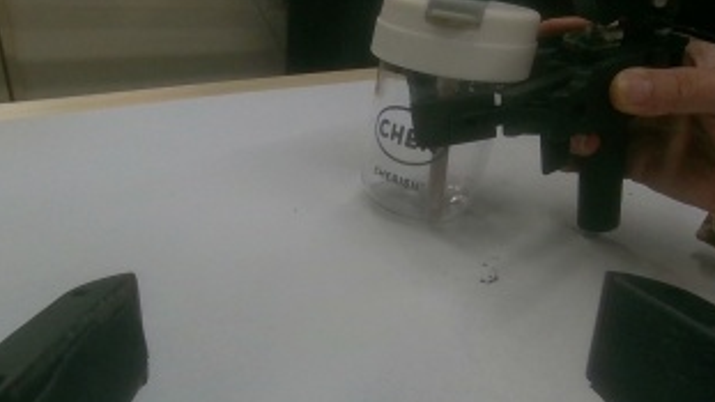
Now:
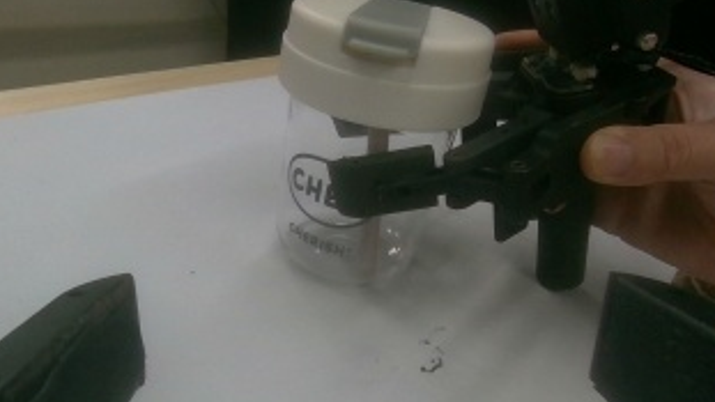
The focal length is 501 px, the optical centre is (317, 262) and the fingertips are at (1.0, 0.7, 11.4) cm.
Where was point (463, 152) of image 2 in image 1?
[517, 88]
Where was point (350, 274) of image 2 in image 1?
[421, 211]
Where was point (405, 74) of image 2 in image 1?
[472, 36]
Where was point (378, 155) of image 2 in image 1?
[449, 100]
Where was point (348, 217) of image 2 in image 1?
[424, 151]
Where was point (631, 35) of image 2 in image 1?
out of view
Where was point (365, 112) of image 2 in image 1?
[440, 65]
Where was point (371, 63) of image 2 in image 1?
[446, 28]
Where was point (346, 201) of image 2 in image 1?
[424, 131]
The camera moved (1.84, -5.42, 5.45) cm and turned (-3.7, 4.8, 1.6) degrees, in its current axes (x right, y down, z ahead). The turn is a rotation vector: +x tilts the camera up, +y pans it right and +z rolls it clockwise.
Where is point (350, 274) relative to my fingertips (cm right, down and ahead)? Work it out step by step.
Match in image 1: (421, 211)
Lens distortion: small
Corrected for the turn = (421, 211) rotated by (3.7, -4.8, -1.6) degrees = (377, 177)
Parallax in y = 177 - 274 = -97 px
Pixels from centre = 177 - 262 = -85 px
Depth = (focal length · move down - pixels from centre · move ahead) / parallax = (501 · (-5.42) - (-85) · 5.45) / (-97) = (-2715.42 - (-463.25)) / (-97) = -2252.17 / (-97) = 23.2 cm
Right of the camera = (x - centre x) · depth / focal length = (350 - 317) · 23.2 / 501 = 1.5 cm
Down from the camera = (y - centre y) · depth / focal length = (274 - 262) · 23.2 / 501 = 0.6 cm
Offset = (right, down, depth) - fingertips = (1.5, 0.6, 23.2) - (1.0, 0.7, 11.4) = (0.5, -0.1, 11.8) cm
Between the fingers? no
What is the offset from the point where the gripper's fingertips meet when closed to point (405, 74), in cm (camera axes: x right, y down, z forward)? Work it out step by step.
Match in image 1: (472, 36)
Lens distortion: small
Corrected for the turn = (472, 36) rotated by (3.7, -4.8, -1.6) degrees = (424, -2)
Parallax in y = -2 - 74 = -76 px
Pixels from centre = -2 - 262 = -264 px
Depth = (focal length · move down - pixels from centre · move ahead) / parallax = (501 · (-5.42) - (-264) · 5.45) / (-76) = (-2715.42 - (-1438.8)) / (-76) = -1276.62 / (-76) = 16.8 cm
Right of the camera = (x - centre x) · depth / focal length = (405 - 317) · 16.8 / 501 = 3.0 cm
Down from the camera = (y - centre y) · depth / focal length = (74 - 262) · 16.8 / 501 = -6.3 cm
Offset = (right, down, depth) - fingertips = (3.0, -6.3, 16.8) - (1.0, 0.7, 11.4) = (2.0, -7.0, 5.4) cm
Between the fingers? no
